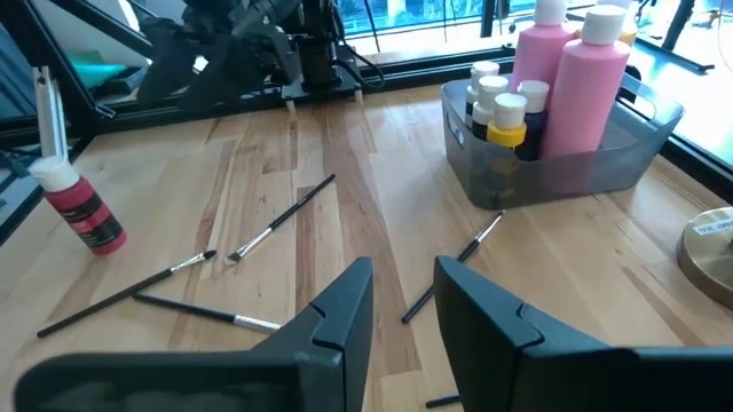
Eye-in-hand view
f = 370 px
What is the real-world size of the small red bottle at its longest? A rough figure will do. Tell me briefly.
About 4in, I think.
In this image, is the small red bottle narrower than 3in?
yes
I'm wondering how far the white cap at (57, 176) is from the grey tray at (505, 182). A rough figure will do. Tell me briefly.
15in
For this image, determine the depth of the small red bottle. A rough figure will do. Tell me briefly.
About 13in.
